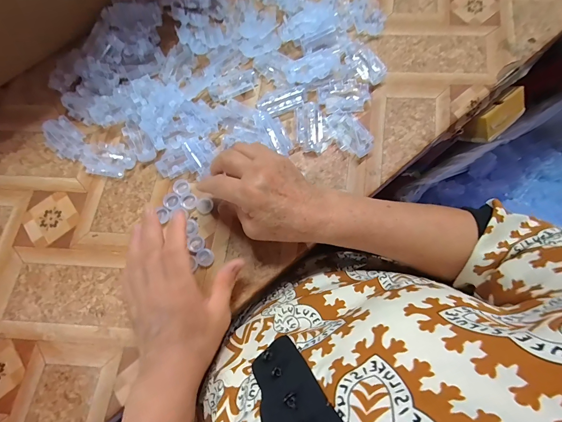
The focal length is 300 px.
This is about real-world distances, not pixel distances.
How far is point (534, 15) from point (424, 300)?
0.51 m

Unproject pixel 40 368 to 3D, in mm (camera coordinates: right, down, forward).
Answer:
(-267, 175, 331)

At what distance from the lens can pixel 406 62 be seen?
42.5 centimetres

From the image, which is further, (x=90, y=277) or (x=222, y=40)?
(x=222, y=40)

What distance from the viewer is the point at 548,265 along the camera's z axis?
244 millimetres

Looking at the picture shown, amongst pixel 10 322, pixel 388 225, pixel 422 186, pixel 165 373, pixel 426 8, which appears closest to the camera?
pixel 165 373

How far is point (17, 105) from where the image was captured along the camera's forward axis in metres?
0.42

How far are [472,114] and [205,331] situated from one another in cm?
43.4

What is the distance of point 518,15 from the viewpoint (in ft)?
1.47

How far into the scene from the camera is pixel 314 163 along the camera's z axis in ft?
1.28

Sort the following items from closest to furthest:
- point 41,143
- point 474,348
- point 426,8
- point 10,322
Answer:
point 474,348 → point 10,322 → point 41,143 → point 426,8

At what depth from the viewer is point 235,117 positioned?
39.4 centimetres

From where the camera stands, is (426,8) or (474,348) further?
(426,8)

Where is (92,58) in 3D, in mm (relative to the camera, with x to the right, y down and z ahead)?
(-258, -207, 406)

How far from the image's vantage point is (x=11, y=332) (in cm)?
34.2

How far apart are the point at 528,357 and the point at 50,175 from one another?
510 millimetres

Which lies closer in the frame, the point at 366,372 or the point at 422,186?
the point at 366,372

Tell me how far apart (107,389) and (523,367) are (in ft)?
1.22

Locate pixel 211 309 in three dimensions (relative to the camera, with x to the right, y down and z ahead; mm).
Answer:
(-68, 96, 290)

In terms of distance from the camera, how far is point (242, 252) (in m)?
0.36

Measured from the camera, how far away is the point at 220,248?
36.2 cm

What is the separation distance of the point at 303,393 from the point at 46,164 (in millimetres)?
429

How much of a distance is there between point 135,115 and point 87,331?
0.893ft
